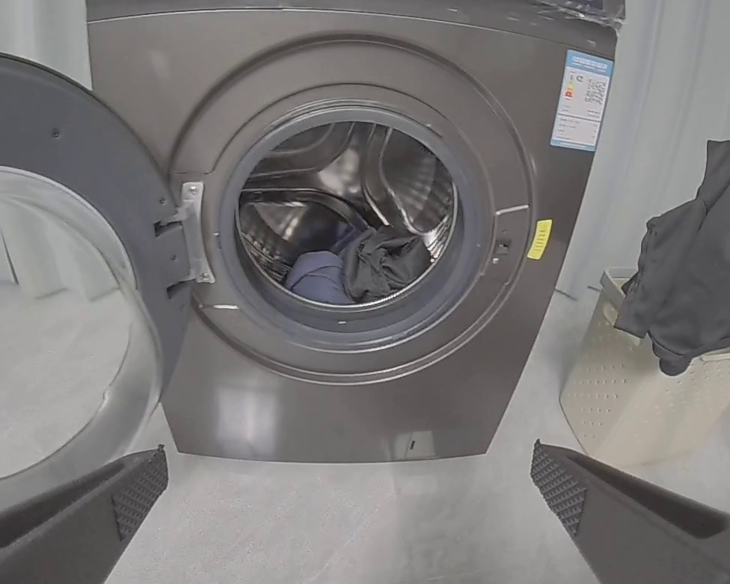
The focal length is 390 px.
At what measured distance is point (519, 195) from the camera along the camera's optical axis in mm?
460

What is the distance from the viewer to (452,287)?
0.522 metres

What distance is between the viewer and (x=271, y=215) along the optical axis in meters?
0.769

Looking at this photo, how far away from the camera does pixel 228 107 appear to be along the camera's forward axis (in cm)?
37.5

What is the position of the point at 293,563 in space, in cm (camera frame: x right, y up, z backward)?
(-10.8, -44.0, -55.5)

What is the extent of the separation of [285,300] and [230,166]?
0.228 m

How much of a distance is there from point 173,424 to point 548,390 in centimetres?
86.0

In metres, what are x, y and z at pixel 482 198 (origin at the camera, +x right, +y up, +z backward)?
(0.146, 0.113, -0.461)

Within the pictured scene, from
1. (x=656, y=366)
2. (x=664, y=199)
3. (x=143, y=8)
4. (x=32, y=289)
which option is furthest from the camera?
(x=664, y=199)

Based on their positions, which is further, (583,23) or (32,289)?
(32,289)

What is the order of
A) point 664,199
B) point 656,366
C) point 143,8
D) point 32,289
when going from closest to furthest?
point 143,8 → point 656,366 → point 32,289 → point 664,199

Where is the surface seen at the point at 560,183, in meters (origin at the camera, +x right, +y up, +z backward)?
(0.246, 0.132, -0.449)

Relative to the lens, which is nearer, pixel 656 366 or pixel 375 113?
pixel 375 113

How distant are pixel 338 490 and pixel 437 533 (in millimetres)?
191

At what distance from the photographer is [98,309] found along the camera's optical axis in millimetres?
1002

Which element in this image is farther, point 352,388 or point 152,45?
point 352,388

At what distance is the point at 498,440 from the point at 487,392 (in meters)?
0.238

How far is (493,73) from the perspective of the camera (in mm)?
370

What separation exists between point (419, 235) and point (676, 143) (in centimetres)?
104.6

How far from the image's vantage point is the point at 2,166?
214mm

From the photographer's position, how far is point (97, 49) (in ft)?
1.023

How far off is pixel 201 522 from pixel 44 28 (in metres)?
1.163

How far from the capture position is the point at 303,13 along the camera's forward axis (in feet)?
1.053
